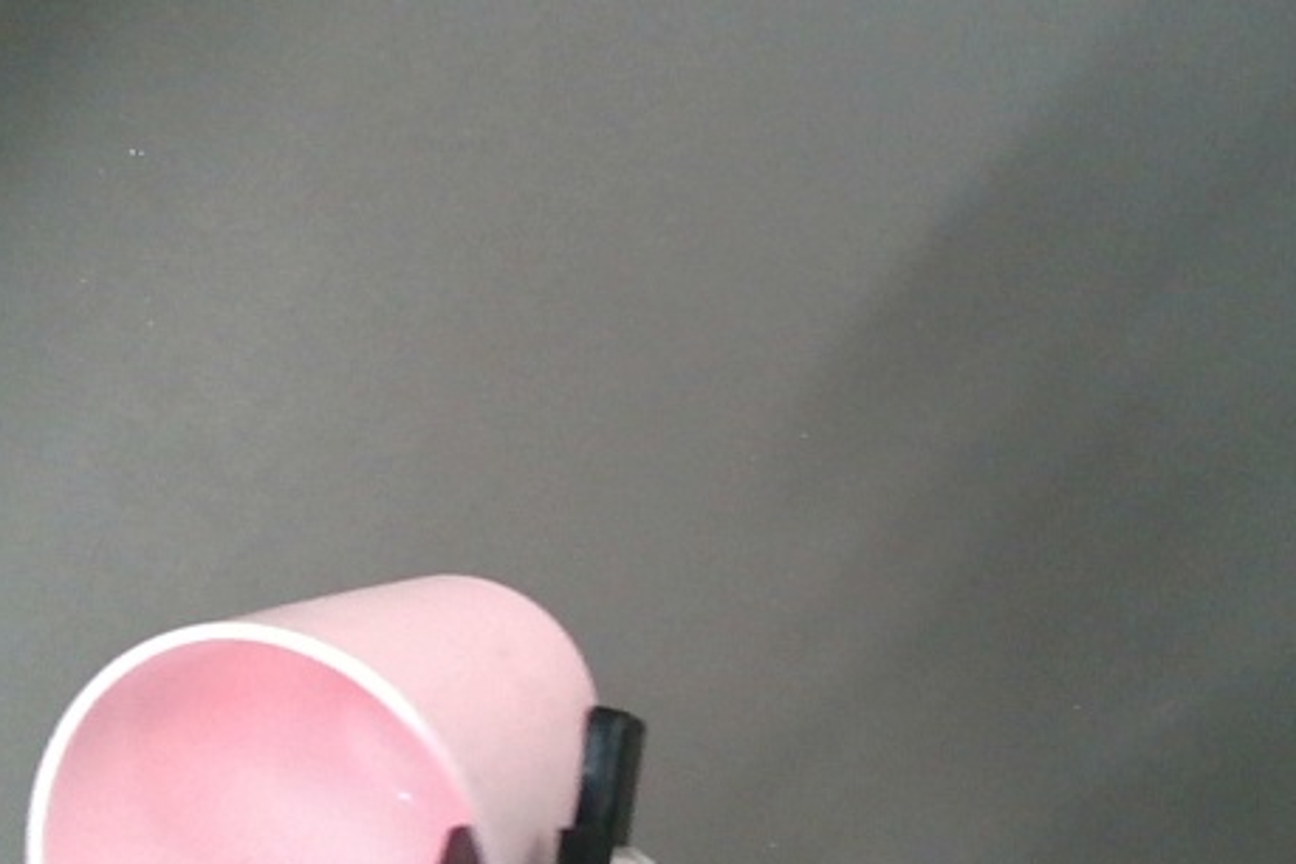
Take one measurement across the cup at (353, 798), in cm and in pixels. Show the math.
True size ≈ 8.1 cm
Edge pixels: (33, 792), (575, 803)
Apparent size = √((575 - 33)² + (803 - 792)²) = 542 px
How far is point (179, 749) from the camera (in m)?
0.187
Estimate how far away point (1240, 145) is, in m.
0.496
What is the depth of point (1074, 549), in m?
0.550
